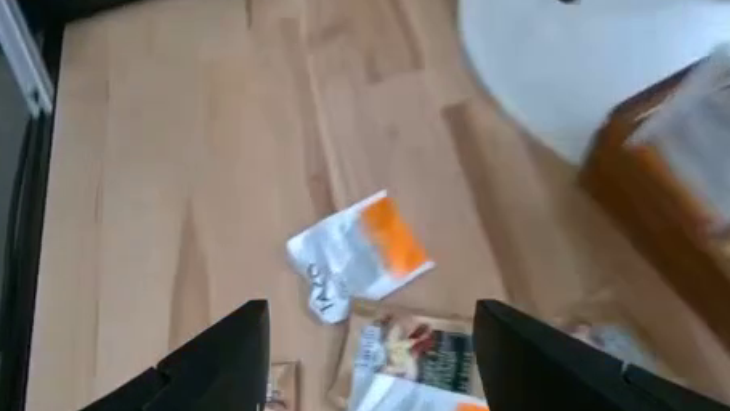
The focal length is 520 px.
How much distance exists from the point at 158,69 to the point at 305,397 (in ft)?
1.026

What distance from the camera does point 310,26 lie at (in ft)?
1.448

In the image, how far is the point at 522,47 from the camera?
392mm

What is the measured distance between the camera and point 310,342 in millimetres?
312

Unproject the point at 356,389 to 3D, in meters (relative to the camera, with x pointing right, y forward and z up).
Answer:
(-0.005, 0.289, -0.104)

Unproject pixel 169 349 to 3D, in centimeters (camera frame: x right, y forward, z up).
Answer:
(-12.7, 32.4, -9.3)

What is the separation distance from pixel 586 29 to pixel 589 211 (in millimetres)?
148

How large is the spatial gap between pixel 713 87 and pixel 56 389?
1.341 feet

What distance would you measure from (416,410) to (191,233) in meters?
0.195

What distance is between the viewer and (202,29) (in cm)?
46.3

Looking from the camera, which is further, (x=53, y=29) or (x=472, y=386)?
(x=53, y=29)

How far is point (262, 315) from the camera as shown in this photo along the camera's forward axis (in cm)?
9.5

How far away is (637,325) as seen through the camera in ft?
0.947

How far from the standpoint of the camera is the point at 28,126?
0.456 meters

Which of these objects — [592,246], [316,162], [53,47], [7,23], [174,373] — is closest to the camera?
[174,373]

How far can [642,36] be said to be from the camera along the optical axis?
380 millimetres

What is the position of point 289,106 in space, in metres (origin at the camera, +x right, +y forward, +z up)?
(-0.059, 0.404, 0.076)

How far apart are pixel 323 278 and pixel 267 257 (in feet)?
0.147

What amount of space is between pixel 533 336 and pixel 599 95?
0.320 m

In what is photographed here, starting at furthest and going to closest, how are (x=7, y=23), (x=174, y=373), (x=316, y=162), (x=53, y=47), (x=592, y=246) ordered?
(x=53, y=47) > (x=7, y=23) > (x=316, y=162) > (x=592, y=246) > (x=174, y=373)

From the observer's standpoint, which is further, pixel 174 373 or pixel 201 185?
pixel 201 185

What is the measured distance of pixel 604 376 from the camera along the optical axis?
7.1cm

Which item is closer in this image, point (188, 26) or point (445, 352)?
point (445, 352)
